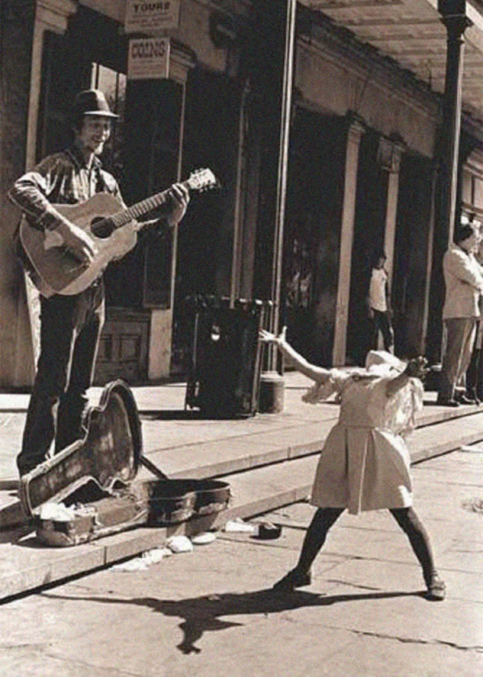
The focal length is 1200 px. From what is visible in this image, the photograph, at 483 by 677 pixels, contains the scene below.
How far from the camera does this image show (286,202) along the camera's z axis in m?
18.1

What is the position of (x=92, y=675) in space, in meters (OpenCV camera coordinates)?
(-0.50, 1.14, 4.04)

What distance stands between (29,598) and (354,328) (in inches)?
605

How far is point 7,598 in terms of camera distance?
4.98 m

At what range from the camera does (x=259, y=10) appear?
1119 cm

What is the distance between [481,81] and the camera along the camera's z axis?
21.9m

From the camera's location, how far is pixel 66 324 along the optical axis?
622 centimetres

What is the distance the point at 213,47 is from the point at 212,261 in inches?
107

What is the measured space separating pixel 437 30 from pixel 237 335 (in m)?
9.25

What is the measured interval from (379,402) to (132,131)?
8.51 metres

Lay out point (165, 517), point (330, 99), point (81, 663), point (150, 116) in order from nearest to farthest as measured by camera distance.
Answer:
point (81, 663), point (165, 517), point (150, 116), point (330, 99)

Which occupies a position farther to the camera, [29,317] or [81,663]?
[29,317]

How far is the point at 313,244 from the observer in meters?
19.2

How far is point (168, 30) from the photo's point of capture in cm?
1180

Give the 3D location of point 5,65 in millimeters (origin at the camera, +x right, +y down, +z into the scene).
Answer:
(-2212, -2558, 11203)

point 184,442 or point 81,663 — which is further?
point 184,442

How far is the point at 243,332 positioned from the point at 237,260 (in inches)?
195

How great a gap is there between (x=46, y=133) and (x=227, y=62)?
422 centimetres

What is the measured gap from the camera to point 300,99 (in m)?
17.3

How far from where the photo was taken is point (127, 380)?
13.6 meters

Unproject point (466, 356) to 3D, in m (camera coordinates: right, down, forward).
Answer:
(2.56, 0.20, 13.62)

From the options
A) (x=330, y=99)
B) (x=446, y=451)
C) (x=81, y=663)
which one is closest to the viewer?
(x=81, y=663)

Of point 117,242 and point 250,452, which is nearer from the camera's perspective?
point 117,242
